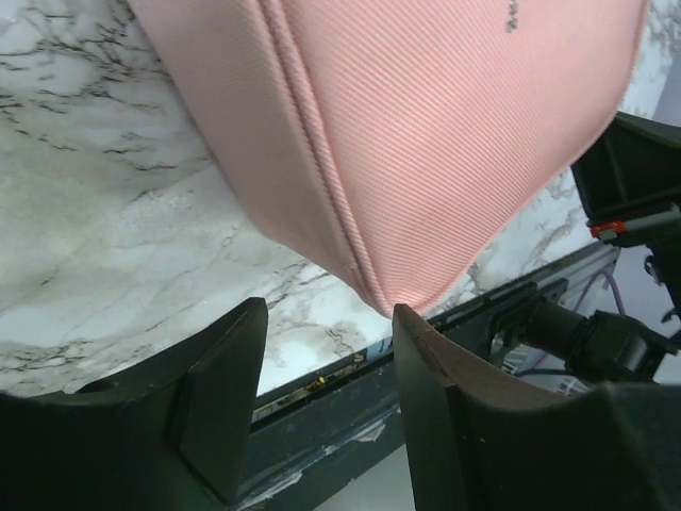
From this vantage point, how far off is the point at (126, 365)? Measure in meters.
0.208 m or so.
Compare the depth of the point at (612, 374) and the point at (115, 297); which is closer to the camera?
The point at (115, 297) is closer to the camera.
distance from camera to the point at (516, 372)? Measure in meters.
The depth is 0.609 m.
